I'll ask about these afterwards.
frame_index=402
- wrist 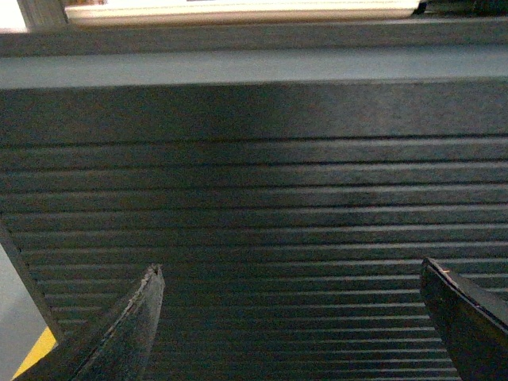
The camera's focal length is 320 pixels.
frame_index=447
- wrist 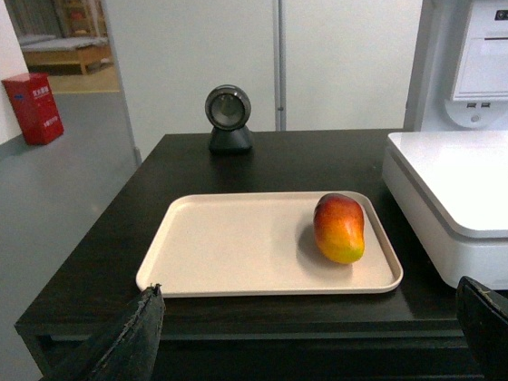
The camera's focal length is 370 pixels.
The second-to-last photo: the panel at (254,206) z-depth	30.2 cm
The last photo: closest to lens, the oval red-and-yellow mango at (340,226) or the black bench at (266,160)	the oval red-and-yellow mango
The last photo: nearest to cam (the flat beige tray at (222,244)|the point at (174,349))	the point at (174,349)
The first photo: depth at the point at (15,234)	32.8 cm
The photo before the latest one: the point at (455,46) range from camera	23.2 cm
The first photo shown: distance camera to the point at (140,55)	23.6 cm
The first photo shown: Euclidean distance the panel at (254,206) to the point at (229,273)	8.8 cm
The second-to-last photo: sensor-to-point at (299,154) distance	27.4 cm
